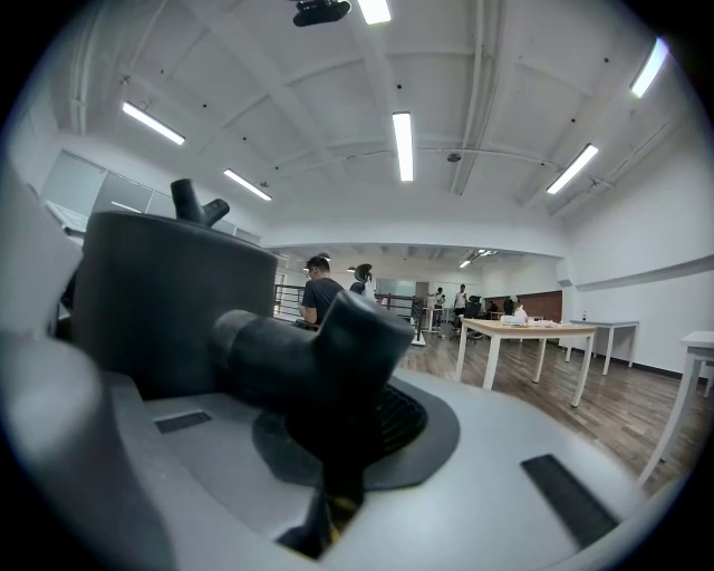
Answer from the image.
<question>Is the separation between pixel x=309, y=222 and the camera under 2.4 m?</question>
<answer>no</answer>
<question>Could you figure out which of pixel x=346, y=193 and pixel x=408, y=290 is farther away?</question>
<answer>Pixel x=408, y=290 is more distant.</answer>
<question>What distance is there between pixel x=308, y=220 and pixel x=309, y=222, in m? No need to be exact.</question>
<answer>Roughly 0.1 m in a straight line.</answer>
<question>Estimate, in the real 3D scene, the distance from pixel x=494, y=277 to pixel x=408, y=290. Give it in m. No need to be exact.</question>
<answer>Approximately 3.0 m.</answer>
